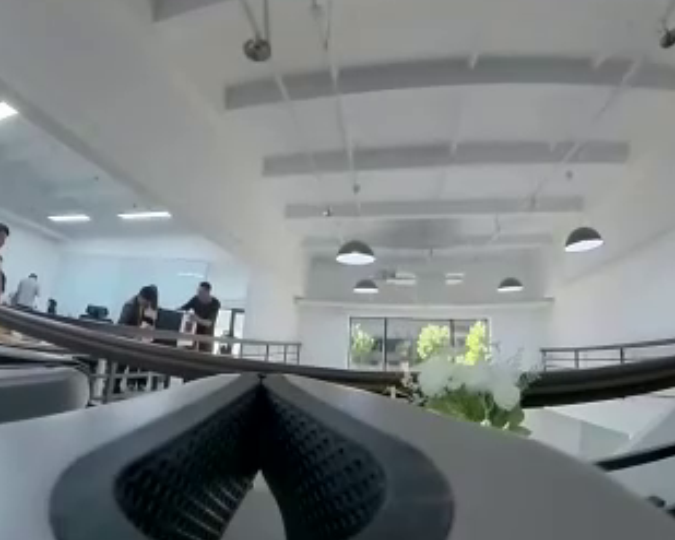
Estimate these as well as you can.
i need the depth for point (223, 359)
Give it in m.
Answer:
I'd estimate 0.84 m.
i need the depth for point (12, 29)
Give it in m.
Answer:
I'd estimate 0.95 m.
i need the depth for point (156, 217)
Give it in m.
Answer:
I'd estimate 5.26 m.
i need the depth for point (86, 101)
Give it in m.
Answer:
I'd estimate 1.62 m.
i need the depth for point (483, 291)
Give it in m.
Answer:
I'd estimate 6.50 m.
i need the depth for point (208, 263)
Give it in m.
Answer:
I'd estimate 5.46 m.
